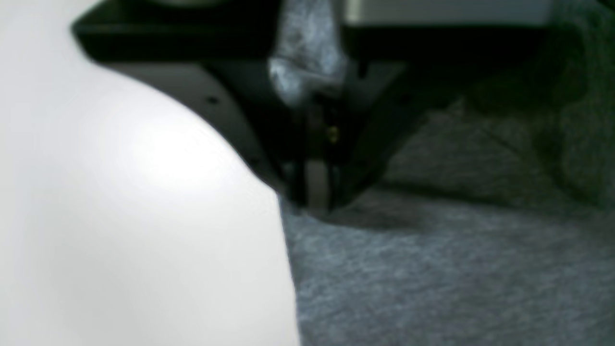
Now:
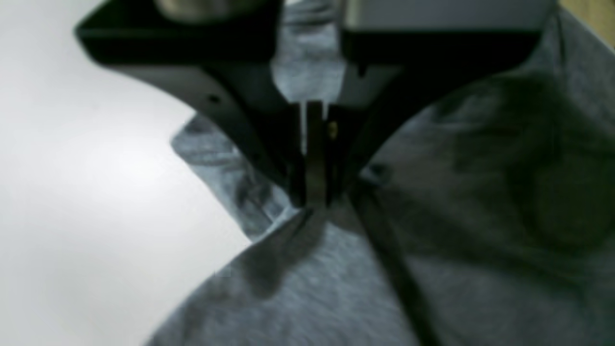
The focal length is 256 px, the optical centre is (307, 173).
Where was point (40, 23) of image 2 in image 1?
out of view
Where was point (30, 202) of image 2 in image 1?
[138, 132]
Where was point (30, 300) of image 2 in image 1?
[172, 239]
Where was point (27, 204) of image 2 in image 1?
[135, 136]
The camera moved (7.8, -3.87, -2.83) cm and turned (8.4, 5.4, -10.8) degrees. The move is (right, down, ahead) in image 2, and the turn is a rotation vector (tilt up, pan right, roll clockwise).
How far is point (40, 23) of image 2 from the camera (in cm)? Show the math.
Same point in image 1: out of view, so can't triangulate
Estimated depth ≈ 20.8 cm
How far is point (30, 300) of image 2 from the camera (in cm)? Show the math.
Same point in image 1: (172, 239)
Lens distortion: too large to triangulate
Estimated depth ≈ 14.8 cm
